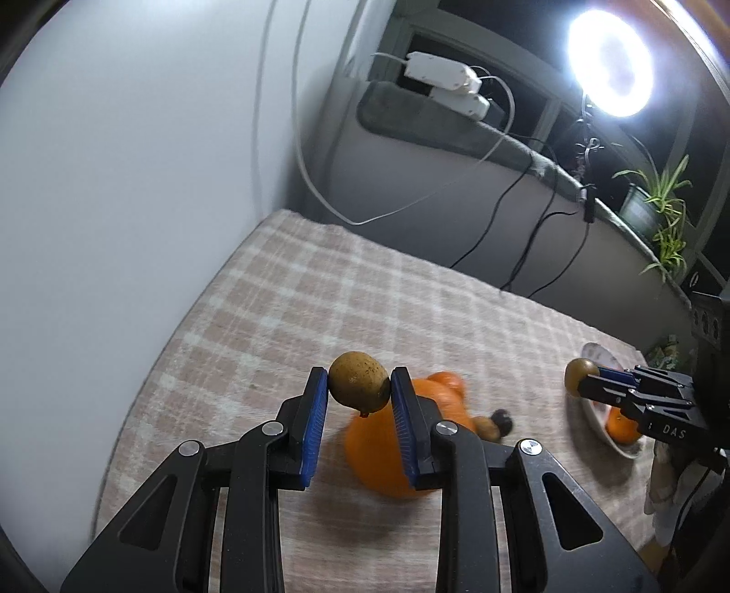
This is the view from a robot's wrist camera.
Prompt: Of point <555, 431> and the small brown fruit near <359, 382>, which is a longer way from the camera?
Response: point <555, 431>

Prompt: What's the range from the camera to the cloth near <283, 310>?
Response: 23.0 cm

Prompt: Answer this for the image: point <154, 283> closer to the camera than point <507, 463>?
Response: no

